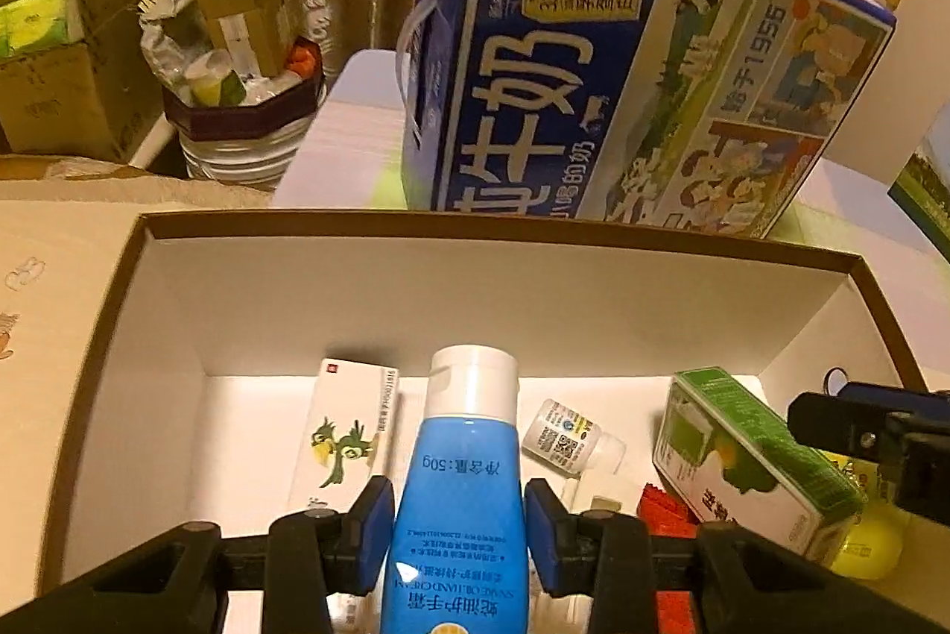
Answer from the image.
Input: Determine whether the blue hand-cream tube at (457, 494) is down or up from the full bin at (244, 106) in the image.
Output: Down
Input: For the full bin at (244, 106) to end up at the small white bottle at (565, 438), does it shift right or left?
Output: Right
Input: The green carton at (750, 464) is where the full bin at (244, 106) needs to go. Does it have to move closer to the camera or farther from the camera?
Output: Closer
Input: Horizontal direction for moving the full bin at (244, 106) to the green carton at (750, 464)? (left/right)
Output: Right
